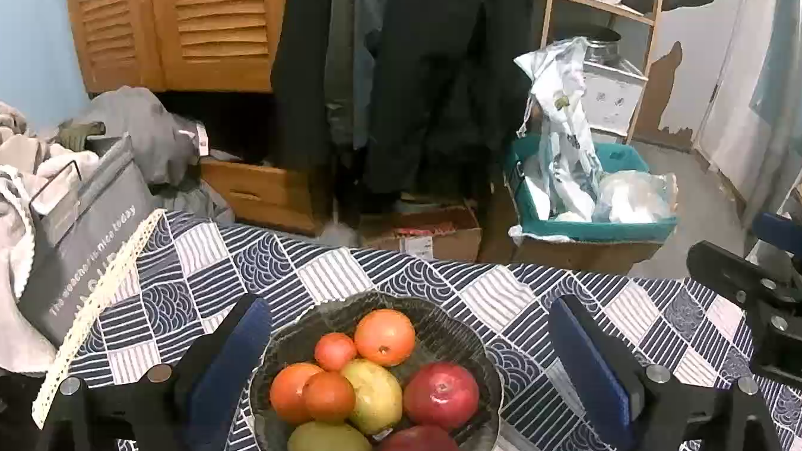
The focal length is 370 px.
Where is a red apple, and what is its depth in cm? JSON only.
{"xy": [441, 395], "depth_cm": 28.8}
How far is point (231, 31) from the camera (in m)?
0.642
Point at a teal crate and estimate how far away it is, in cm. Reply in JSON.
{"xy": [616, 156], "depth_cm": 79.2}
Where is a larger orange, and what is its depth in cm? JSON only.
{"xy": [385, 336], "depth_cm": 34.5}
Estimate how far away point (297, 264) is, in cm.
45.0
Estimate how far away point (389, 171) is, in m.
0.646
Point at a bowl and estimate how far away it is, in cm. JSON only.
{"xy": [444, 339], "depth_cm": 37.5}
